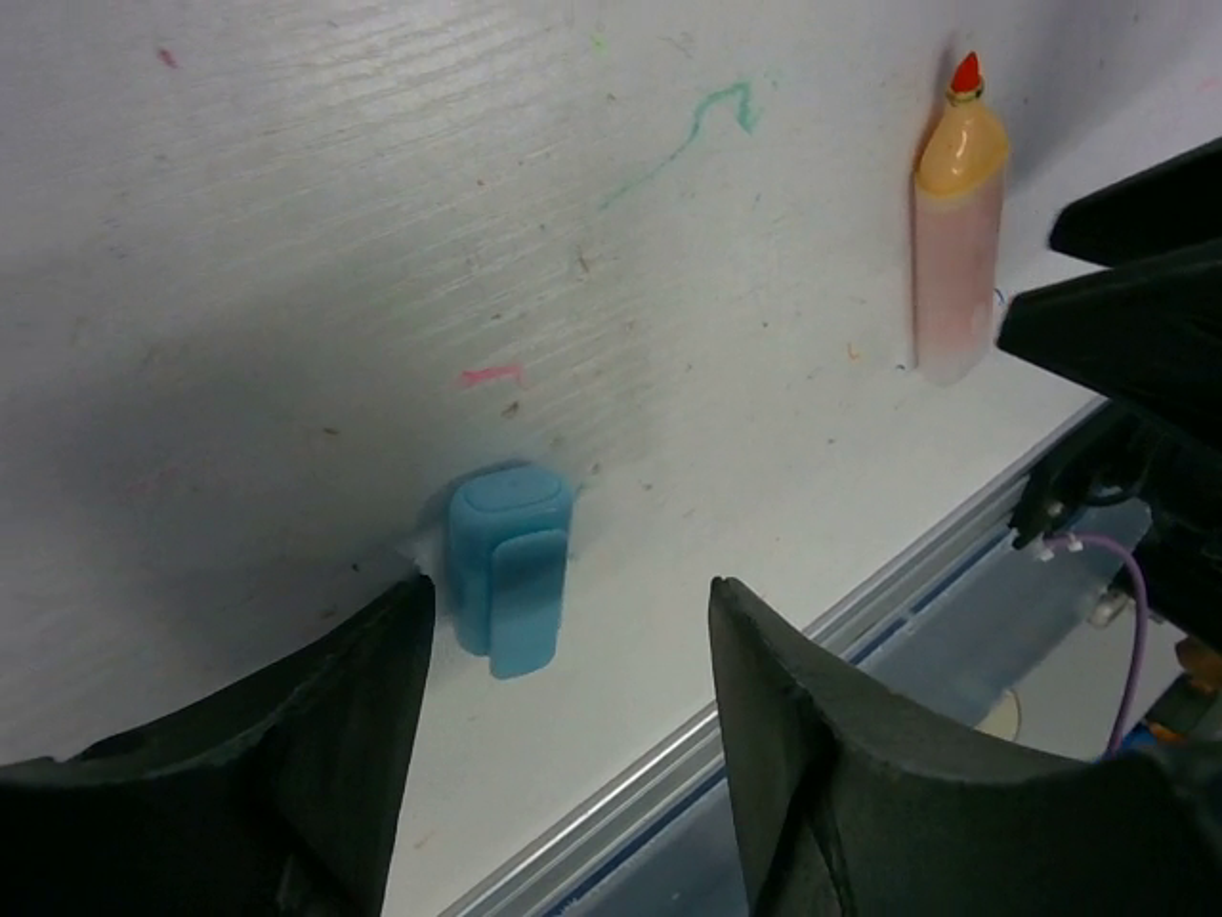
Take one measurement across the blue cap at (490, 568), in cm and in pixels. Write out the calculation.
Actual span ≈ 2.3 cm
Endpoints: (448, 564), (564, 577)
Span in pixels = √((564 − 448)² + (577 − 564)²) = 117 px
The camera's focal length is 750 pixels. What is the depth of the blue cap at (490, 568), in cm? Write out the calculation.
Distance = focal length × actual span / span in pixels = 750 × 2.3 / 117 = 14.7 cm
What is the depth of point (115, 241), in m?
0.085
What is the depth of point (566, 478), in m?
0.159
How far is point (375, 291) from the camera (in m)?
0.108
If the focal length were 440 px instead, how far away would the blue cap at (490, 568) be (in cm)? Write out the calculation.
Distance = focal length × actual span / span in pixels = 440 × 2.3 / 117 = 8.6 cm
